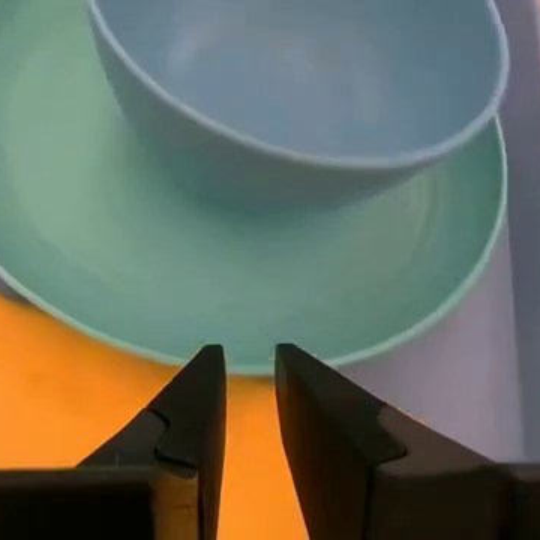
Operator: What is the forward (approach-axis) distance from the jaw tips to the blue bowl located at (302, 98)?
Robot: About 14.1 centimeters.
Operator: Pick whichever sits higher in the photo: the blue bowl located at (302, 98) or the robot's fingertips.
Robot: The blue bowl located at (302, 98).
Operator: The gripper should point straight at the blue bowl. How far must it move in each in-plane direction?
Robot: 3.6 centimeters right, 5.6 centimeters up.
